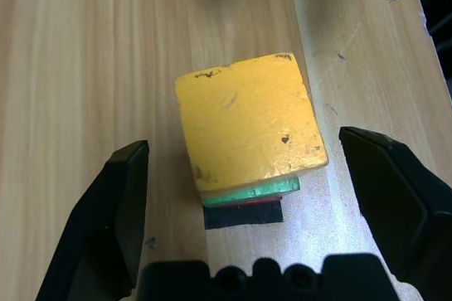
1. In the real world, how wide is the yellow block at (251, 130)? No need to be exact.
About 0.05 meters.
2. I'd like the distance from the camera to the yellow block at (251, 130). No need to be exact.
About 0.12 meters.
